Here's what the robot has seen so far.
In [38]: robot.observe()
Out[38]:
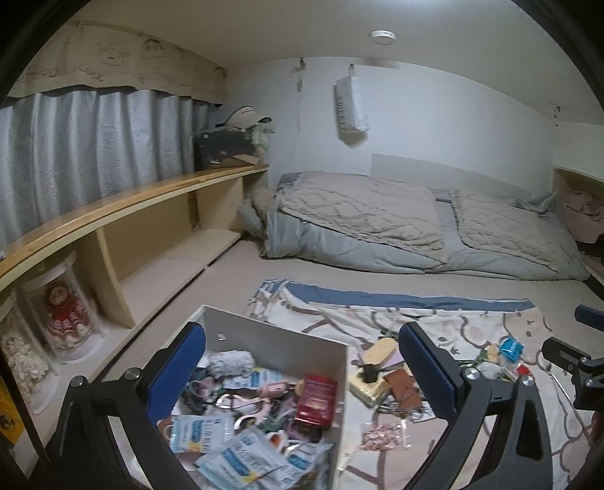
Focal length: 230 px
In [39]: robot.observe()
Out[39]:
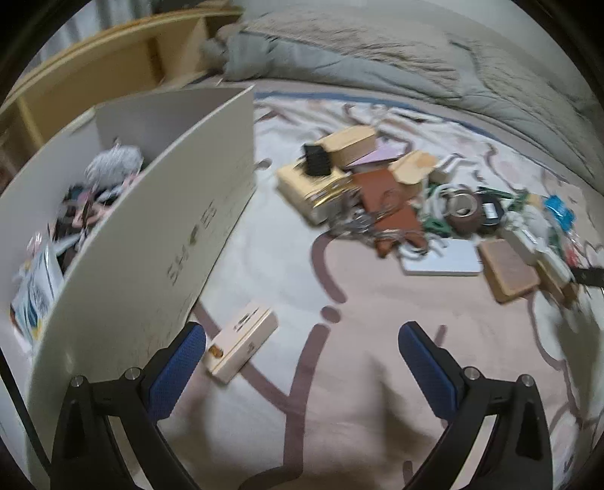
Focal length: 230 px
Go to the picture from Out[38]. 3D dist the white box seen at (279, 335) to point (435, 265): 70.4 centimetres
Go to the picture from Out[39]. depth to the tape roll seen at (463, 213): 18.2 centimetres
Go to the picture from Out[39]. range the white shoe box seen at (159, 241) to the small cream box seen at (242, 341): 7.4 centimetres
